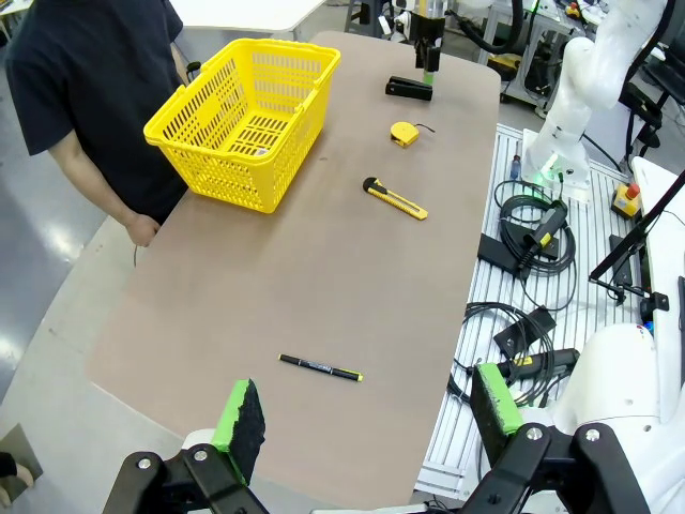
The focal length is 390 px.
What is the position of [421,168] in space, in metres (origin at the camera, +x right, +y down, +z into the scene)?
(0.173, -0.196, 0.803)

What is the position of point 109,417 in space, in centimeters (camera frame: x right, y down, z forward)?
(-96.7, 65.6, 133.0)

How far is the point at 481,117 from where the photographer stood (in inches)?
35.57

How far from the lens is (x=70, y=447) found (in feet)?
4.070

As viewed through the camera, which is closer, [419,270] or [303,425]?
[303,425]

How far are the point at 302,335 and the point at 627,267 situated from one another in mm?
876

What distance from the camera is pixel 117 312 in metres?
0.627

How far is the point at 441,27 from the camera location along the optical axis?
2.410 ft

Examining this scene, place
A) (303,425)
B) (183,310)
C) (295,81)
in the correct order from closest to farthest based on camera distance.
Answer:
(303,425)
(183,310)
(295,81)

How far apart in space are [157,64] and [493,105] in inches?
33.21

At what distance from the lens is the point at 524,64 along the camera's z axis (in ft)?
6.565

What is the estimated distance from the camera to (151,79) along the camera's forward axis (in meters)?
0.713

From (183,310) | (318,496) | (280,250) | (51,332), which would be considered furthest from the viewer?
(51,332)

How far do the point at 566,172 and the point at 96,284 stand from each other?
1.990m

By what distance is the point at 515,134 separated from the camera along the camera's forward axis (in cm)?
108.6

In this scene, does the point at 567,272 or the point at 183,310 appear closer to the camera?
the point at 183,310

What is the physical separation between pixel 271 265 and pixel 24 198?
7.836 feet

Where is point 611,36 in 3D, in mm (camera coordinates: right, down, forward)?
(554, -456, 553)

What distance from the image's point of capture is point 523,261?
0.825 metres

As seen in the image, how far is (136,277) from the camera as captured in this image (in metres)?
0.662

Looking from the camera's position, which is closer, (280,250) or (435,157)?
(280,250)

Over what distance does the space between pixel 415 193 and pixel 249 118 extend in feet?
1.416

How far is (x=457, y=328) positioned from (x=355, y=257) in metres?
0.217
